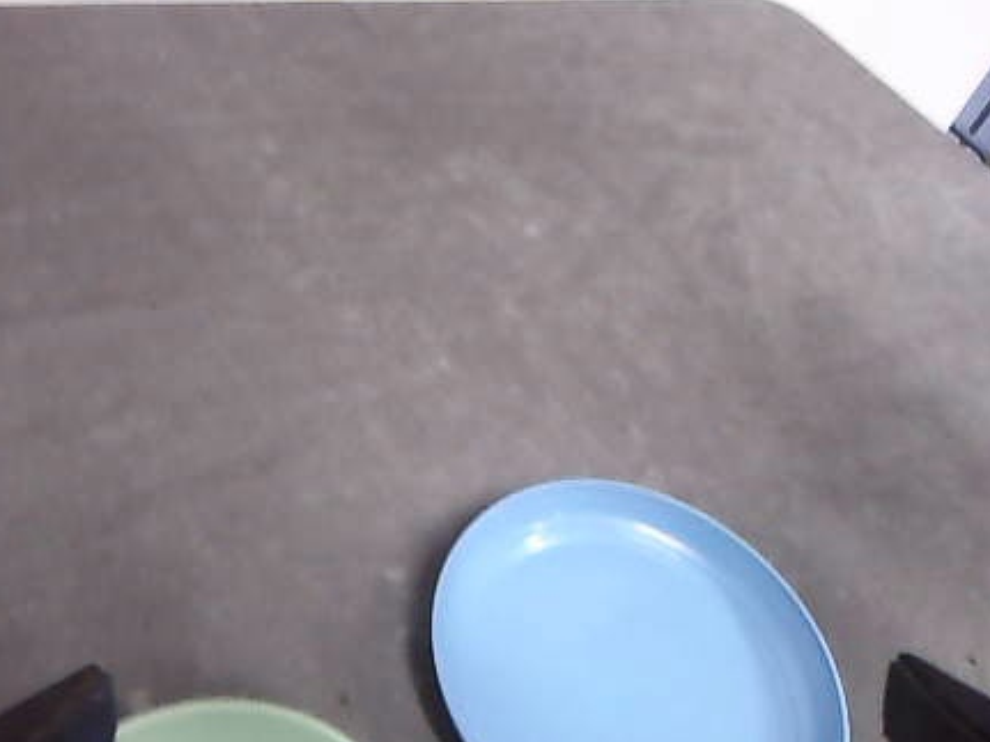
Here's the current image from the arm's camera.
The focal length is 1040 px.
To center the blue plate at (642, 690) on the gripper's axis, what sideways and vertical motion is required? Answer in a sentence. You'd move 6.2cm to the right and 20.6cm down.
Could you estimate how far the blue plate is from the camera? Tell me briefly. Somewhere near 48.1cm.
